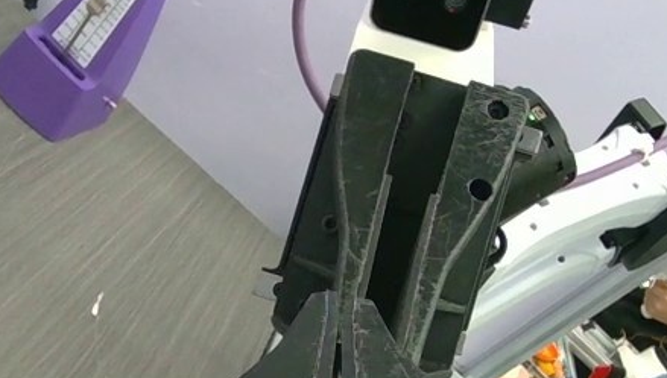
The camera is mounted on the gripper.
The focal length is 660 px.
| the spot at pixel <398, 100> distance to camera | 22 cm |
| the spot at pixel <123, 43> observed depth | 63 cm |
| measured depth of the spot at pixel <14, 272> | 52 cm |
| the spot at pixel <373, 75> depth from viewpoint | 23 cm |
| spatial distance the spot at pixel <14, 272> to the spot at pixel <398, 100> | 41 cm |
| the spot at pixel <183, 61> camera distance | 80 cm |
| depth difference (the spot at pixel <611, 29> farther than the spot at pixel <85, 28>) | 9 cm |
